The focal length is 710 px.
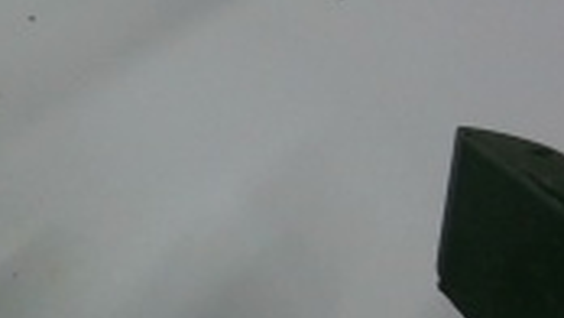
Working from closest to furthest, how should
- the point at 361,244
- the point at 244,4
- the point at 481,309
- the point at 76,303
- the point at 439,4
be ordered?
the point at 481,309 < the point at 76,303 < the point at 361,244 < the point at 244,4 < the point at 439,4

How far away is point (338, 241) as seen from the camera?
0.145 metres

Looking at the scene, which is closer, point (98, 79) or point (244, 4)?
point (98, 79)

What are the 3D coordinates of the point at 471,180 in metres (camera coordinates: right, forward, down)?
(0.023, 0.096, 0.002)

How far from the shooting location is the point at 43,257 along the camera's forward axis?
0.402 feet

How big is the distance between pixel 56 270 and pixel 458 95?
104 mm

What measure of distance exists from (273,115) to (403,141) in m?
0.030

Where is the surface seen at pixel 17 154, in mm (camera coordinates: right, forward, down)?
(-52, 132, -1)

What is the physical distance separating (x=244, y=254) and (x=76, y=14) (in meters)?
0.068

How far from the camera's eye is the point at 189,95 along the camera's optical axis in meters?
0.153

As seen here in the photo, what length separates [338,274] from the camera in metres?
0.141

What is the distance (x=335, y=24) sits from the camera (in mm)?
179

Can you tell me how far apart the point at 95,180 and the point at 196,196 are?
0.020m

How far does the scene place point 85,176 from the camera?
134mm

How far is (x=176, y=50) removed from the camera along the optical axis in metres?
0.159

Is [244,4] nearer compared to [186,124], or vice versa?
[186,124]

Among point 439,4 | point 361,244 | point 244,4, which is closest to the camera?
point 361,244

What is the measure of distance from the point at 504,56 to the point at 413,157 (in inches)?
1.83

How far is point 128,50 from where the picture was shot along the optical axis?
0.155 metres

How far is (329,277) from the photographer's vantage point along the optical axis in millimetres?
140

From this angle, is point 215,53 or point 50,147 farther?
point 215,53

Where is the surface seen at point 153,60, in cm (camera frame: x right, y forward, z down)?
(-2.9, 15.6, -2.2)

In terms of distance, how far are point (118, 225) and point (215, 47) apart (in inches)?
2.07
